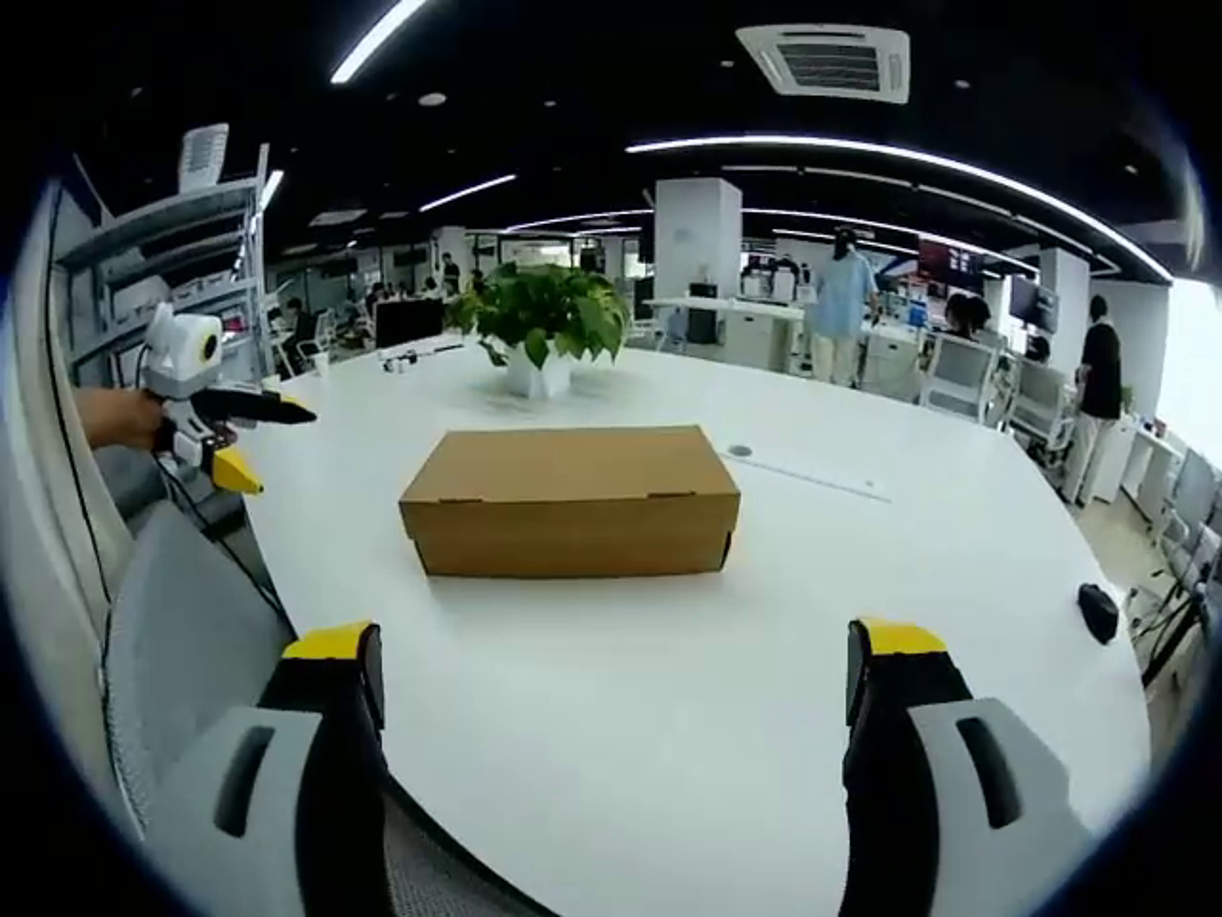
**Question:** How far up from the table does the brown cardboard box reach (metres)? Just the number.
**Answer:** 0.093

